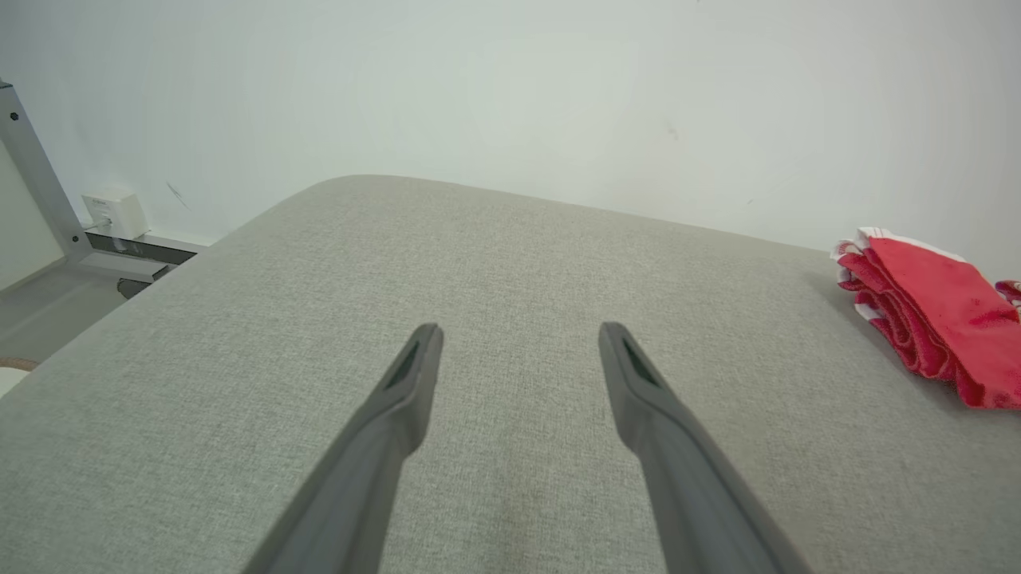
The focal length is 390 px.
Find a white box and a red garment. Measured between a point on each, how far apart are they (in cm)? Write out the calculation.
White box: pixel (112, 204), depth ≈ 77.2 cm
Red garment: pixel (927, 300), depth ≈ 25.9 cm
Gap across the image ≈ 114.3 cm
Depth gap = 77.2 - 25.9 = 51.3 cm
Distance = √(gap across the image² + depth gap²) = √(114.3² + 51.3²) = 125.3 cm
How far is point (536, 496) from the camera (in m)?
0.18
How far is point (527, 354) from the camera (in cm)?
23.9
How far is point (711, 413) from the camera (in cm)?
22.0
